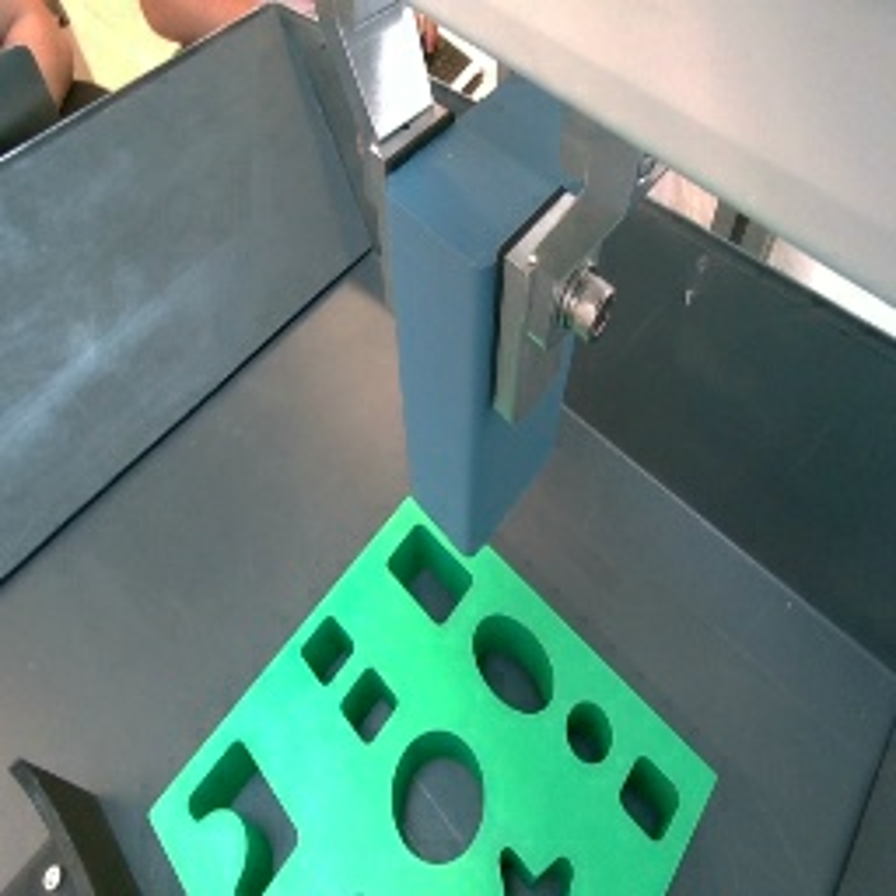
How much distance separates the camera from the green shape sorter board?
34.5 centimeters
